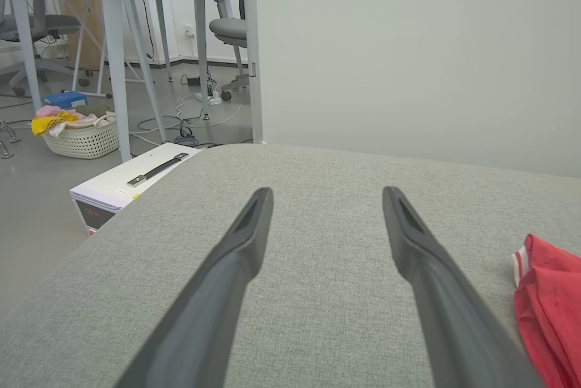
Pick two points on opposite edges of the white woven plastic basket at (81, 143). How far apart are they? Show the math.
Physical span: about 12.8 cm
Edge pixels: (79, 128), (84, 158)
Span in the image = sqrt((84 - 79)^2 + (158 - 128)^2) = 30 px
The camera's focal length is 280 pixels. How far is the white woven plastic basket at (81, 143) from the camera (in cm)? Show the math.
Distance = focal length * physical span / span in the image = 280 * 12.8 / 30 = 119.5 cm
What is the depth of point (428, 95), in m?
0.654
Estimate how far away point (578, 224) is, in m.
0.330
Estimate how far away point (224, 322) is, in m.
0.064
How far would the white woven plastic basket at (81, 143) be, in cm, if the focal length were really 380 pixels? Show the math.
Distance = focal length * physical span / span in the image = 380 * 12.8 / 30 = 162.1 cm
